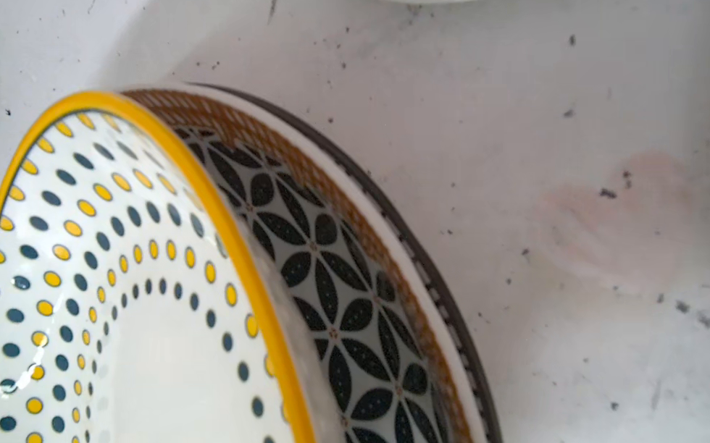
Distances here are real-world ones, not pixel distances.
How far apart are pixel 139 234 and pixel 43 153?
3.5 cm

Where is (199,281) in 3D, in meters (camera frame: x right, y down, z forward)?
(-0.045, 0.017, 0.140)

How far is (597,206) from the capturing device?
126 millimetres

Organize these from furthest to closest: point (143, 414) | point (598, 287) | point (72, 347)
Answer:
point (72, 347), point (143, 414), point (598, 287)

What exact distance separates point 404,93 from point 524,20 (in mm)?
36

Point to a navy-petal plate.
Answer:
(373,332)

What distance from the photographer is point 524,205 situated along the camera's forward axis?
134mm

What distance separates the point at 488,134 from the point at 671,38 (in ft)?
0.15

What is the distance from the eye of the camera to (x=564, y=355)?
13.2 centimetres

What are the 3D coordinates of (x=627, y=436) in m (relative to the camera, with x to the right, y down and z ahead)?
(0.073, 0.054, 0.126)

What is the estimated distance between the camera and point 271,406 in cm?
12.4

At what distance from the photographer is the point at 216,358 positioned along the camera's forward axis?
0.14 metres

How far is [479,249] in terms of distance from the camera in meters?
0.14

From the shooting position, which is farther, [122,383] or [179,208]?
[122,383]

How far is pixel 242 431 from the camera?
0.13 metres

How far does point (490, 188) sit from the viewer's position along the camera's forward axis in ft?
0.45

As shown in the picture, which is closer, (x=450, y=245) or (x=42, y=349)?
(x=450, y=245)

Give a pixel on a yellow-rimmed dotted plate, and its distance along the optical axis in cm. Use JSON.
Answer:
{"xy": [123, 408], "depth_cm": 16.8}

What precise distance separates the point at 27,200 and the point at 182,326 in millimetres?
68
